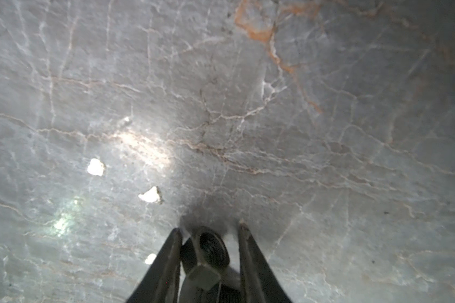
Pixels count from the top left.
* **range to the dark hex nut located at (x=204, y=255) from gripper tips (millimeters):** 12
